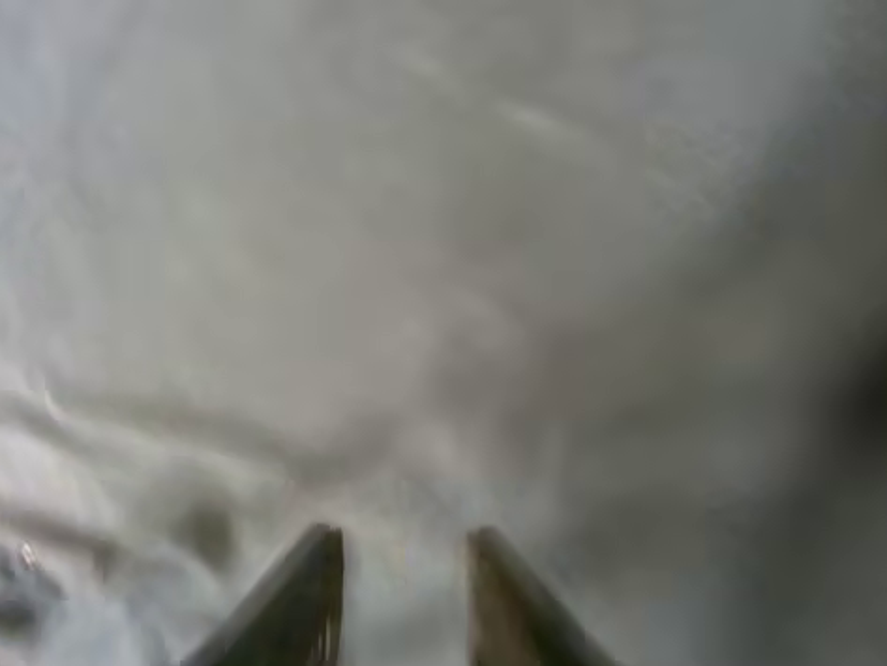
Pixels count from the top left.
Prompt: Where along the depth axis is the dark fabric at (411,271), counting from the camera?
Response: 146 mm from the camera.

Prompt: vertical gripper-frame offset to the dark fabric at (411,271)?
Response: Estimate: 24 mm up.

